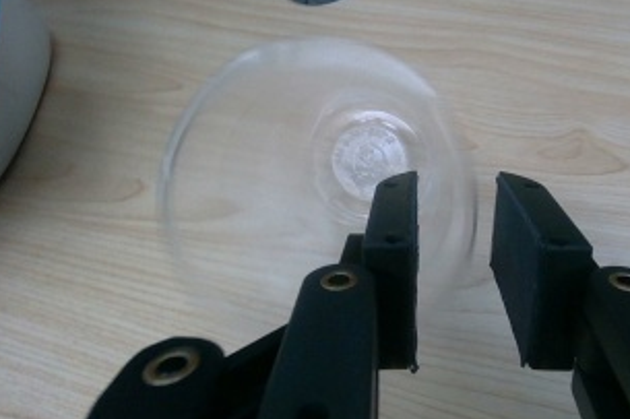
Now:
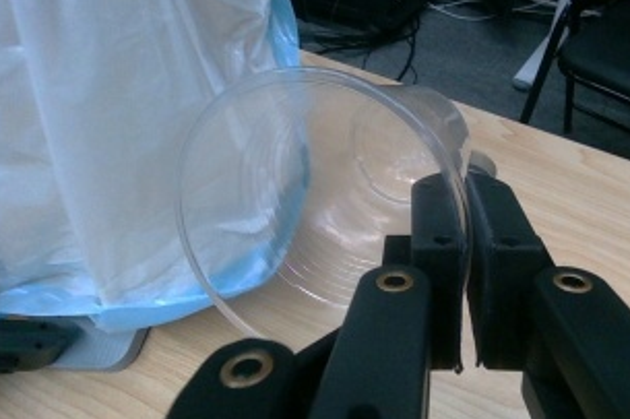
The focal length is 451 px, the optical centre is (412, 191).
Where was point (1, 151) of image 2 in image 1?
out of view
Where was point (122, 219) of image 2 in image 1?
out of view
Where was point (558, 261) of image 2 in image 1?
[448, 64]
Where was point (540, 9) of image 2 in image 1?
out of view
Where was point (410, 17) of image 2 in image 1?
out of view
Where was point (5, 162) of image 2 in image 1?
out of view
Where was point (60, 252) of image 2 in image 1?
out of view
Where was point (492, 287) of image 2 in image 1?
on the gripper
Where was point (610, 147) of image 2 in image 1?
out of view
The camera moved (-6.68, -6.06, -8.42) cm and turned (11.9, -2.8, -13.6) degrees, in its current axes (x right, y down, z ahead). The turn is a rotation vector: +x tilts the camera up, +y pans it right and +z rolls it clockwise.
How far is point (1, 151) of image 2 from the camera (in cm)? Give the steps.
In image 1: out of view, so can't triangulate
Estimated depth ~ 16.3 cm
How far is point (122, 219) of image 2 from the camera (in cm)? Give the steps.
In image 1: out of view, so can't triangulate
Estimated depth ~ 19.4 cm
